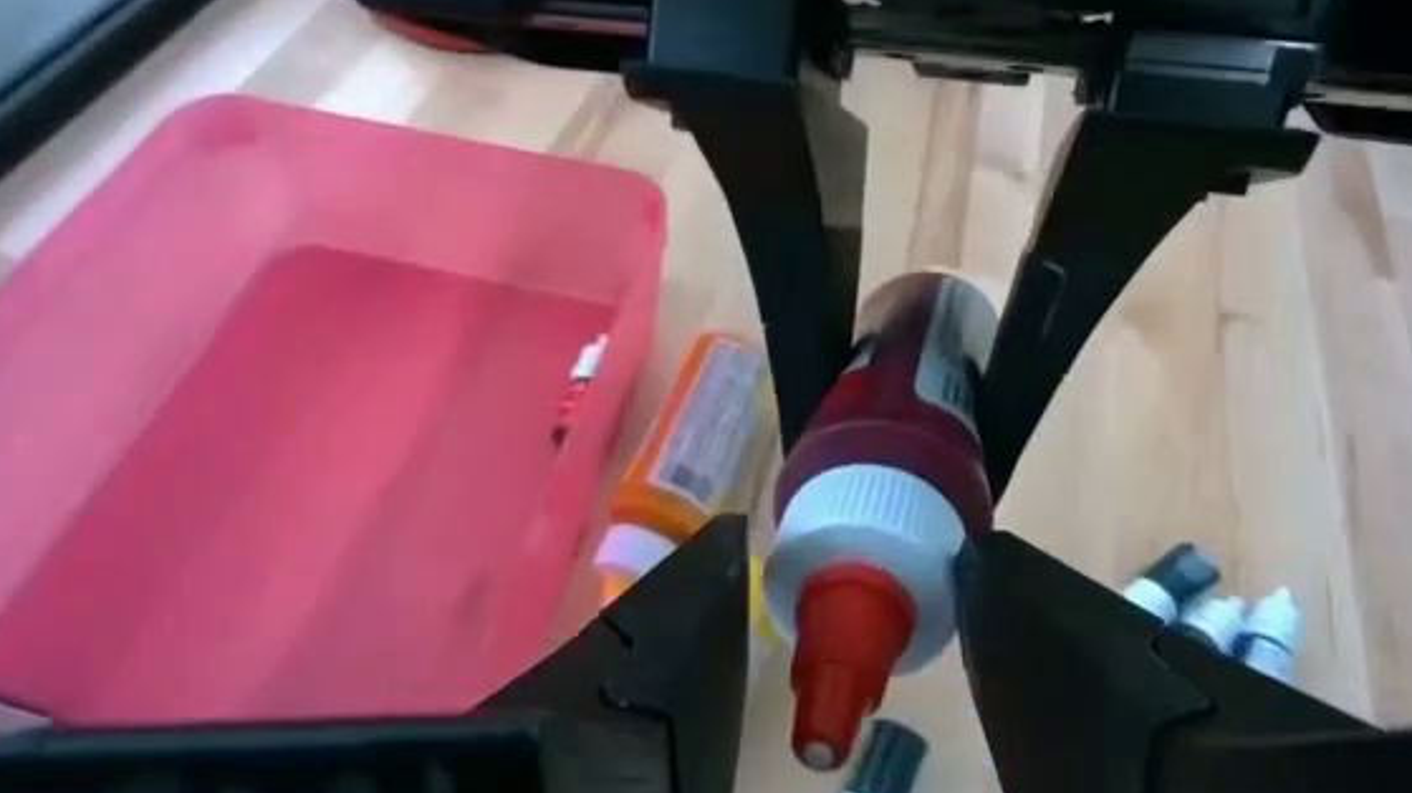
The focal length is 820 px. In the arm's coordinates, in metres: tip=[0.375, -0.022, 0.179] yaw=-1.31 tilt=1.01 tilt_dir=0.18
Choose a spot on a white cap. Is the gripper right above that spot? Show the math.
White cap: at (862, 518)
Where the gripper would land: (862, 554)
Offset right in the image ≈ -0.001 m
Offset up in the image ≈ 0.000 m
Image right, in the arm's axes = (cos(yaw), sin(yaw)) = (cos(-1.31), sin(-1.31)) = (0.258, -0.966)
Image up, in the arm's axes = (-sin(yaw), cos(yaw)) = (0.966, 0.258)
Move = offset right · image right + offset up · image up = -0.001 · (0.258, -0.966) + 0.000 · (0.966, 0.258) = (0.000, 0.001) m
New position = tip + move = (0.375, -0.022) + (0.000, 0.001) = (0.375, -0.021) m
Length of the move = √(0.000² + 0.001²) = 0.001 m
Lined up (within 0.02 m)? 0.001 < 0.02, so yes
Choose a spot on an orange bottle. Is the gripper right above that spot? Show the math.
Orange bottle: at (693, 443)
Where the gripper would land: (862, 554)
Offset right in the image ≈ -0.026 m
Offset up in the image ≈ 0.106 m
Image right, in the arm's axes = (cos(yaw), sin(yaw)) = (cos(-1.31), sin(-1.31)) = (0.258, -0.966)
Image up, in the arm's axes = (-sin(yaw), cos(yaw)) = (0.966, 0.258)
Move = offset right · image right + offset up · image up = -0.026 · (0.258, -0.966) + 0.106 · (0.966, 0.258) = (0.096, 0.052) m
New position = tip + move = (0.375, -0.022) + (0.096, 0.052) = (0.471, 0.030) m
Length of the move = √(0.096² + 0.052²) = 0.109 m
Lined up (within 0.02 m)? 0.109 ≥ 0.02, so no
